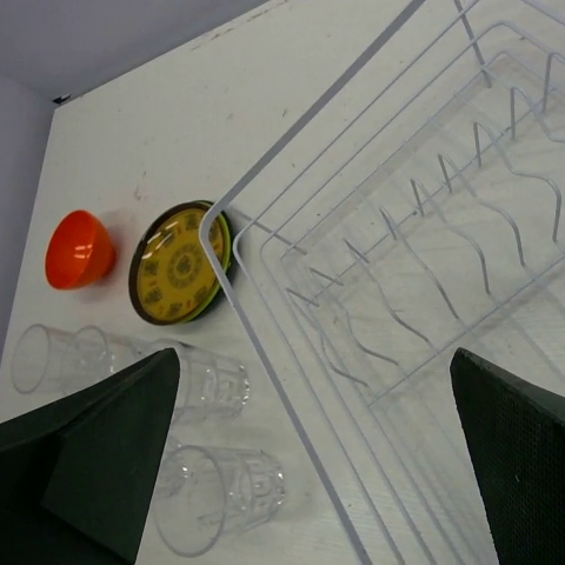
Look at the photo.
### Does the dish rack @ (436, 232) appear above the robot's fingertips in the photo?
Yes

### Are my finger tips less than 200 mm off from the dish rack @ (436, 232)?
No

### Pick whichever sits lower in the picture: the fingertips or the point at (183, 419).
The point at (183, 419)

